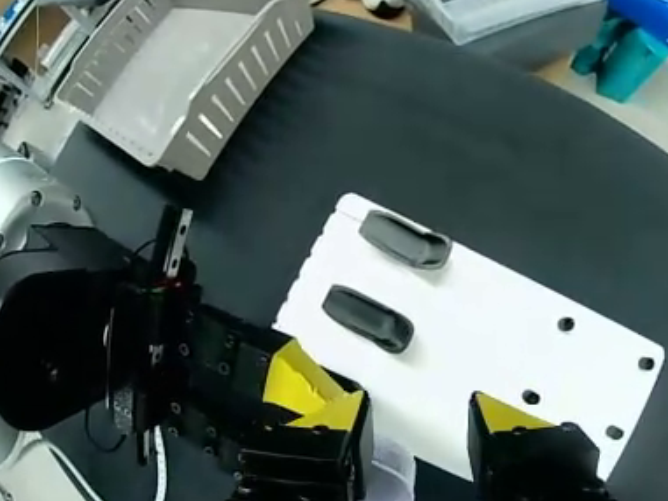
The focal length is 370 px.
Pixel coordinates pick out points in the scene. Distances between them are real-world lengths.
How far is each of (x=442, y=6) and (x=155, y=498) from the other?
689 millimetres

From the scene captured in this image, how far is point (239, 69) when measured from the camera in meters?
0.314

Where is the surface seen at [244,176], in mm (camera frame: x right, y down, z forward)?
(-88, -70, 344)

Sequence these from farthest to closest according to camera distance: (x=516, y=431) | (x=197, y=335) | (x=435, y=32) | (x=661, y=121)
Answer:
(x=661, y=121) → (x=435, y=32) → (x=197, y=335) → (x=516, y=431)

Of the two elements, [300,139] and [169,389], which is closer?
[169,389]

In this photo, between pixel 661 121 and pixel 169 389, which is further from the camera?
pixel 661 121

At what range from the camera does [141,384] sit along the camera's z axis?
0.469 ft

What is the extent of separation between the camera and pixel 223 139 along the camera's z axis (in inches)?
13.92

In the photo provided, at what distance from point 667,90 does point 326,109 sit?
1505 millimetres

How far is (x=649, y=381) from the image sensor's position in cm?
19.7

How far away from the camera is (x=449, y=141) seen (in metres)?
0.294

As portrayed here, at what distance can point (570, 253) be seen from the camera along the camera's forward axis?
0.245m

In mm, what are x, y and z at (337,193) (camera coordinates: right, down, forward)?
(2, -48, 311)

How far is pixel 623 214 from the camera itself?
23.7cm

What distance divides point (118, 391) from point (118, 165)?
360 mm

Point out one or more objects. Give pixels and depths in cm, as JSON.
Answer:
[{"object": "board", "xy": [554, 361], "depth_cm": 22.6}]

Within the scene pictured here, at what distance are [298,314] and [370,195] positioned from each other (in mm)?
113

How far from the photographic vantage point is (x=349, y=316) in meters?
0.249
